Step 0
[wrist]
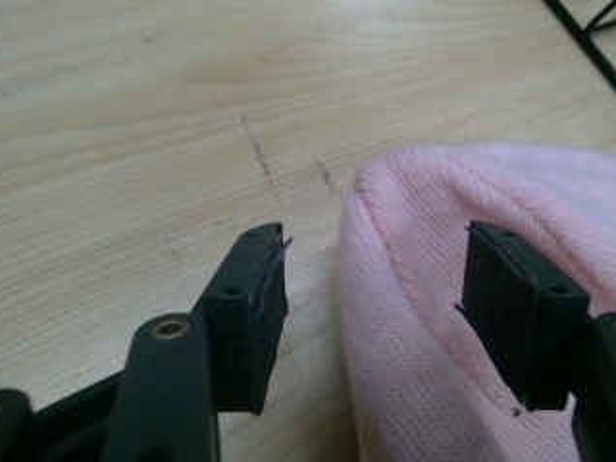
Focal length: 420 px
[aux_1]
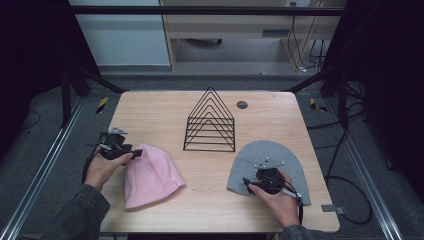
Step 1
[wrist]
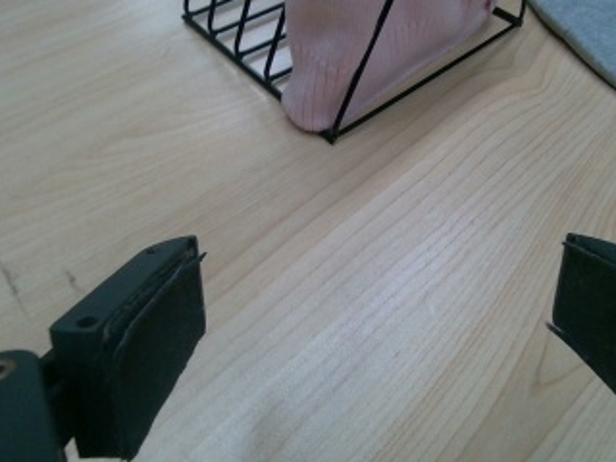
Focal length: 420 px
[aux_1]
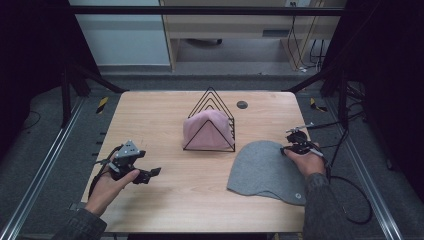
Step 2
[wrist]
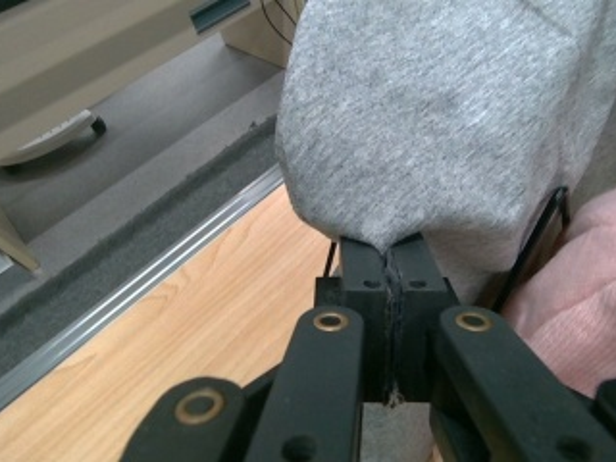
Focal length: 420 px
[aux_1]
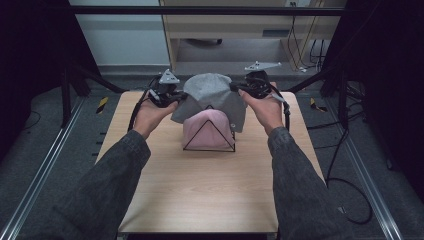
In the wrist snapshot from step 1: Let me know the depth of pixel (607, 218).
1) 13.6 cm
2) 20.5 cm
2
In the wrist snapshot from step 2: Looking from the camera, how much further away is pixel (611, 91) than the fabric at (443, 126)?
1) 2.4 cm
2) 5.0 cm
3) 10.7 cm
1
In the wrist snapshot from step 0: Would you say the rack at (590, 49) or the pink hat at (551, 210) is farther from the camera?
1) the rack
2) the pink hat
1
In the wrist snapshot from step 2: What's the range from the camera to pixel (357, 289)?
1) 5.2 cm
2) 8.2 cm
2
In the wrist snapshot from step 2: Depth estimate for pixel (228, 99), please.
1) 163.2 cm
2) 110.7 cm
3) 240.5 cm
1
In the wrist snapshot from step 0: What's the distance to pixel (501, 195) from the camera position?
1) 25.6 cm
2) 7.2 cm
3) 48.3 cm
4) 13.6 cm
4
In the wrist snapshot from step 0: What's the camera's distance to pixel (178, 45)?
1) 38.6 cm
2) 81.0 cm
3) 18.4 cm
3
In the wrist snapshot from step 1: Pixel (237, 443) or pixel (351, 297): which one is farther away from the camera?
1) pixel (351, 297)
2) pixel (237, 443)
1
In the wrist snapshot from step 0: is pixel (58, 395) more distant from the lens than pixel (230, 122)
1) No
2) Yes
1
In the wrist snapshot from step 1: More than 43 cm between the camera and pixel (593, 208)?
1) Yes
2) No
2
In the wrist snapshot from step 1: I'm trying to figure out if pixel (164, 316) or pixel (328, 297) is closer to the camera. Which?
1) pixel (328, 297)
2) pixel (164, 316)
2
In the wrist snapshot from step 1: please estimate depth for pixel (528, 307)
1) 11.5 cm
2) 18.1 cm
2
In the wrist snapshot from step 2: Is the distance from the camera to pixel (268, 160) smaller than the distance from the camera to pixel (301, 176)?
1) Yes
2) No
2
